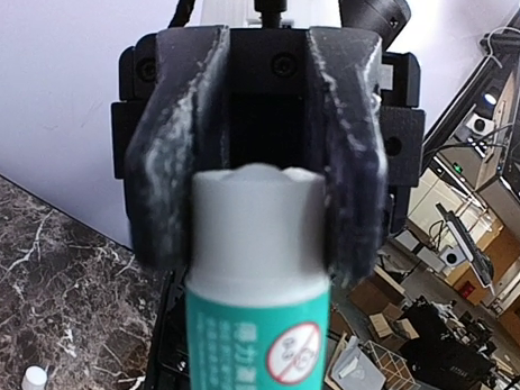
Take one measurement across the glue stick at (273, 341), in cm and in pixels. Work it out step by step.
True size: about 2.0 cm
Endpoints: (188, 341), (325, 341)
Apparent size = 325 - 188 = 137 px
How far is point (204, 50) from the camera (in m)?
0.07
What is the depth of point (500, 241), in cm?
499.3
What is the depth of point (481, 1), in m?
0.55
